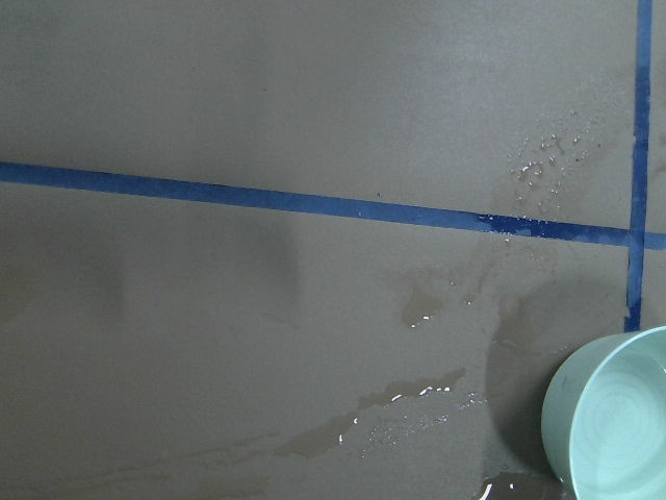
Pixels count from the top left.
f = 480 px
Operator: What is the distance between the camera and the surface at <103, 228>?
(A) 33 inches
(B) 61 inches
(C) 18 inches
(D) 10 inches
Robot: D
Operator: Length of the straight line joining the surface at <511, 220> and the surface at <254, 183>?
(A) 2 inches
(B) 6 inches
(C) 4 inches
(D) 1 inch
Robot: B
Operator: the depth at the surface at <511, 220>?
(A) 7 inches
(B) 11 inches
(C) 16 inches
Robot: B
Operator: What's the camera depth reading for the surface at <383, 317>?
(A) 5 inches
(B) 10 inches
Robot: B
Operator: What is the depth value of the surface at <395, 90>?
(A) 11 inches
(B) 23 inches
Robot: A
